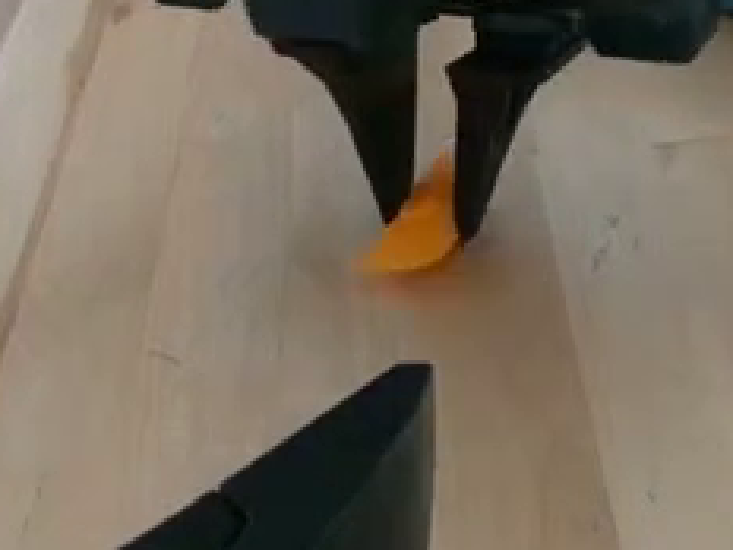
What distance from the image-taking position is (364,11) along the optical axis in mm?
263

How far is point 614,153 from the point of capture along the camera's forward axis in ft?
1.24

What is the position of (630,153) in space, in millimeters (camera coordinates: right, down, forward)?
(101, -46, 377)

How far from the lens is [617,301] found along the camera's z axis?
327mm

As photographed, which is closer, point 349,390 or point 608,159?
point 349,390

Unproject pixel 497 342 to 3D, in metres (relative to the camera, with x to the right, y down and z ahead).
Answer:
(0.043, 0.021, 0.325)

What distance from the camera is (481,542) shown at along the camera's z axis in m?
0.28

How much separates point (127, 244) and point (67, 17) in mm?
181

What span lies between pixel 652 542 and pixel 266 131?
235mm

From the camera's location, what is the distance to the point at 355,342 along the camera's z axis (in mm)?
336

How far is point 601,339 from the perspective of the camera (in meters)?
0.32

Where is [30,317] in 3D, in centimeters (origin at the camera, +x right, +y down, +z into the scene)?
(-11.2, 1.4, 37.1)

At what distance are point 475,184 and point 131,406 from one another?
0.422ft

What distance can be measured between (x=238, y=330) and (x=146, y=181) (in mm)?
95

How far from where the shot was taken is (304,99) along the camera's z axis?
435 millimetres

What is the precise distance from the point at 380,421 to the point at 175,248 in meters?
0.30

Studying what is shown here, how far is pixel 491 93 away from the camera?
314 mm

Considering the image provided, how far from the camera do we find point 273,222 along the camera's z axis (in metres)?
0.39

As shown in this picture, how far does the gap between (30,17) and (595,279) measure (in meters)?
0.33
